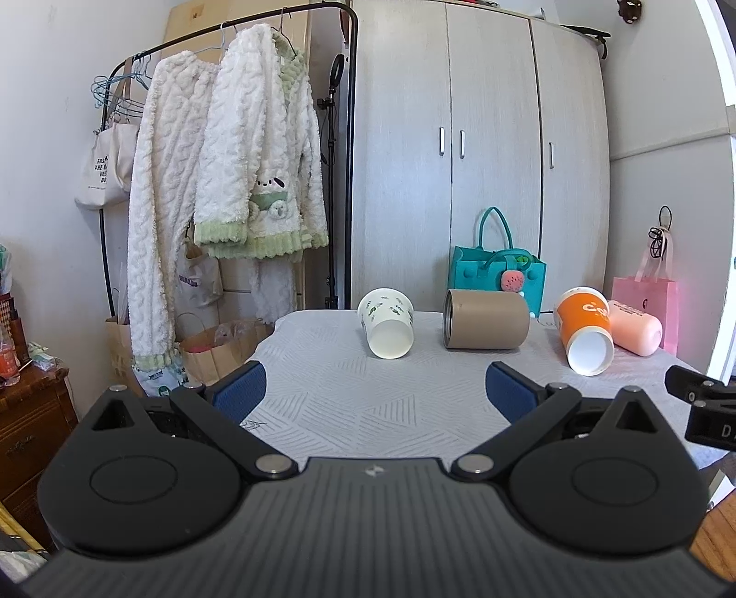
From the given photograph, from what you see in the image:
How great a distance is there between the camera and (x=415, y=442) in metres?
0.237

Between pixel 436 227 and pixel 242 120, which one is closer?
pixel 242 120

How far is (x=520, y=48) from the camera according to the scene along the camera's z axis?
0.963 meters

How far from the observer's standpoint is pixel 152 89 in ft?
2.168

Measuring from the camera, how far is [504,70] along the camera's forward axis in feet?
3.236

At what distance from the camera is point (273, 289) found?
1097 millimetres

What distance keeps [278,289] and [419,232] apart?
49.5 cm

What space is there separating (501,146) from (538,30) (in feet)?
1.851

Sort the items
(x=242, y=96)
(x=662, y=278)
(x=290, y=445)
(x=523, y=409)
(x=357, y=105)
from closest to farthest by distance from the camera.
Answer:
(x=523, y=409), (x=290, y=445), (x=242, y=96), (x=662, y=278), (x=357, y=105)

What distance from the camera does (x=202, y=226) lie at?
65.5 centimetres

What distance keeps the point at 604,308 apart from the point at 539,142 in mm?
903

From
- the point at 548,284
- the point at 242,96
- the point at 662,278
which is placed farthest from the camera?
the point at 548,284

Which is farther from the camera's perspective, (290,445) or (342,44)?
(342,44)

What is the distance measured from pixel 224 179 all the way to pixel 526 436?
71.3 centimetres

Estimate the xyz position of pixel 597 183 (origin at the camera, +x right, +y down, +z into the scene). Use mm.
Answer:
(868, -386, 1074)

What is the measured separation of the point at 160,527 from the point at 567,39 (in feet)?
5.232

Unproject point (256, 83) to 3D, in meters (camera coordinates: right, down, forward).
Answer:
(-0.259, -0.451, 0.650)

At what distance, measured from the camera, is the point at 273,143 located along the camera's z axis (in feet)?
2.461

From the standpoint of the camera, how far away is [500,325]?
387 millimetres

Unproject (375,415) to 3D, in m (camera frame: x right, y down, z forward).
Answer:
(0.003, 0.110, 0.274)

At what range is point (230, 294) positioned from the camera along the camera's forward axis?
4.159ft

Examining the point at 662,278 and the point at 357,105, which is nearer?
the point at 662,278

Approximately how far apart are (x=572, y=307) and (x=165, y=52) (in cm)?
136.5
